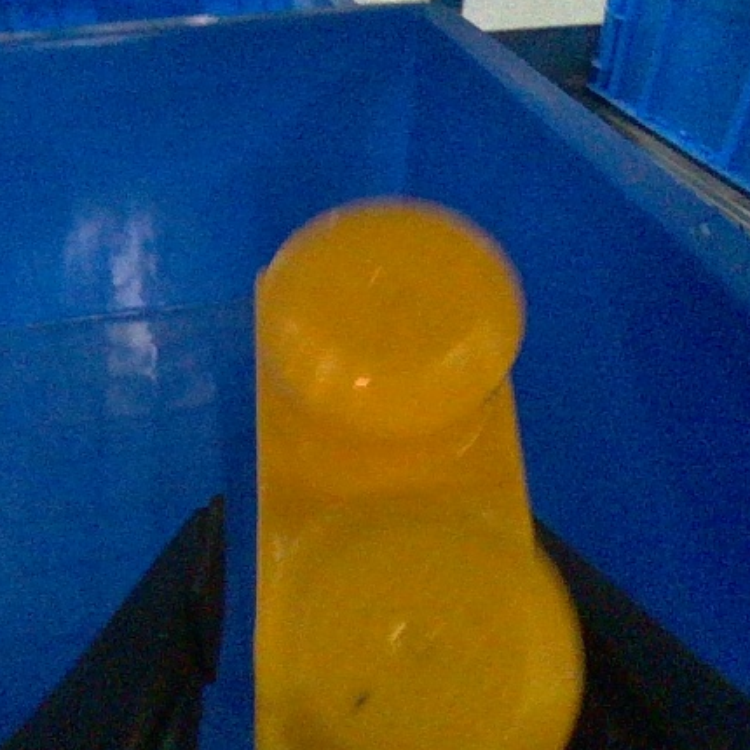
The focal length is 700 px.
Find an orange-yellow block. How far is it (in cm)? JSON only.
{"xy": [389, 518], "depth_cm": 7.3}
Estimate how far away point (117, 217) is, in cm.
39.7
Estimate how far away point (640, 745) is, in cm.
6.3
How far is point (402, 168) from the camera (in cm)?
39.3
